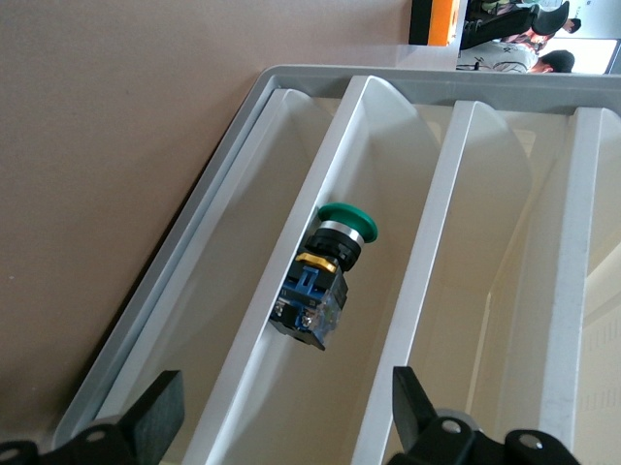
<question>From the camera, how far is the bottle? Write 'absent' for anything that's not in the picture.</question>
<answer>absent</answer>
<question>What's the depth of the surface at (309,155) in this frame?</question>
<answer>311 mm</answer>
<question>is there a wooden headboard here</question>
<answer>No</answer>
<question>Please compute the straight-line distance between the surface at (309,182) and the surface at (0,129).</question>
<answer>141 mm</answer>
